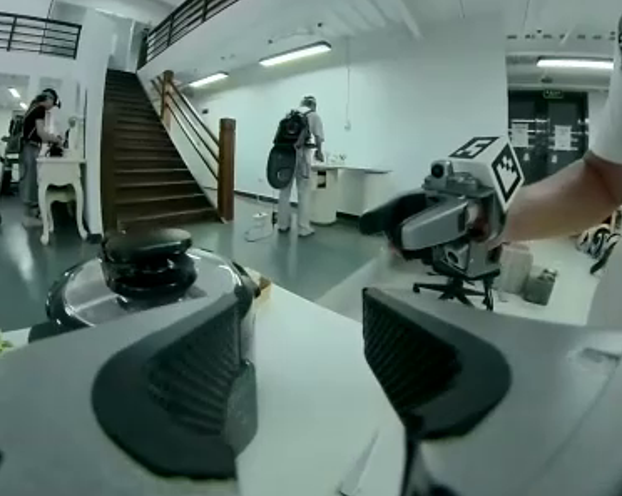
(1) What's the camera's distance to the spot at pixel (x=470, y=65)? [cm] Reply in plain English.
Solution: The distance from the camera to the spot at pixel (x=470, y=65) is 204.0 centimetres.
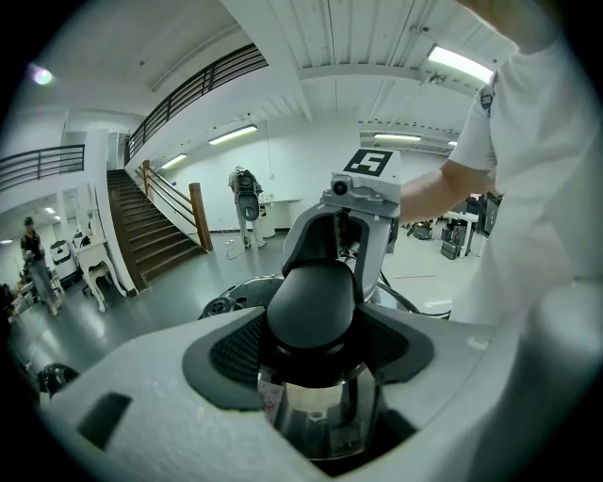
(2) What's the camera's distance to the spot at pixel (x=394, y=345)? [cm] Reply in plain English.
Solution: The distance from the camera to the spot at pixel (x=394, y=345) is 6.1 centimetres.
